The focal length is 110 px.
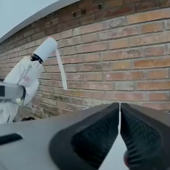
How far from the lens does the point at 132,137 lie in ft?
0.307

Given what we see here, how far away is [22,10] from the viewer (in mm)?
780

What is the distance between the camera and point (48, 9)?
2.082 feet

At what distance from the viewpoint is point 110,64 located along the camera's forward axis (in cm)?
59.8

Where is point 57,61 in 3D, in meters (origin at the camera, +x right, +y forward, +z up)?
(-0.218, 0.856, 0.171)

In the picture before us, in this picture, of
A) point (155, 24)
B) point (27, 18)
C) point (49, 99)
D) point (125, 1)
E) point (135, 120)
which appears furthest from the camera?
point (49, 99)

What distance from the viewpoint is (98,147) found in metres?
0.095

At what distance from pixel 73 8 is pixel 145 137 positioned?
78.3 cm

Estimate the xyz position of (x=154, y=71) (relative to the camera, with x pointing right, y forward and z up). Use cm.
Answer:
(33.4, 46.8, 5.0)

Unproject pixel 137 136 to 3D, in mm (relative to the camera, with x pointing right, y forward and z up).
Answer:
(40, 85, -45)

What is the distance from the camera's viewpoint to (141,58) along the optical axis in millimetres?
485

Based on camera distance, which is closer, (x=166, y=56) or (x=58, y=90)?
(x=166, y=56)

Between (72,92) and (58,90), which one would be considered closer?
(72,92)

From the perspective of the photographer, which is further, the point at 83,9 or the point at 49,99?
the point at 49,99

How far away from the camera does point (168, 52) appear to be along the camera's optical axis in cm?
39.6

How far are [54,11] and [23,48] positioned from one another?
62.1cm

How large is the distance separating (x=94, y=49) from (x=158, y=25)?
0.381 meters

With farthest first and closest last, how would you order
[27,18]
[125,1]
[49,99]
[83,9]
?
[49,99], [27,18], [83,9], [125,1]

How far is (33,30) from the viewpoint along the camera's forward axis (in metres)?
0.971

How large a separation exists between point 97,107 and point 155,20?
518mm

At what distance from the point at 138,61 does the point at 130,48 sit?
80mm

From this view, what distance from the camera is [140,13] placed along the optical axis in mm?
406

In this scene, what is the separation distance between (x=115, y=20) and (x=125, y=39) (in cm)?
12.4
